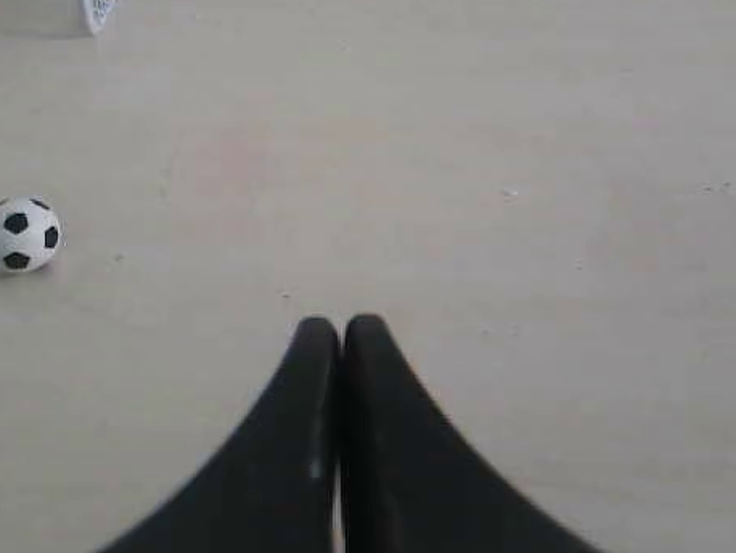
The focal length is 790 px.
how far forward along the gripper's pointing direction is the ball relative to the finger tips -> 23.2 cm
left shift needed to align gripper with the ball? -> yep
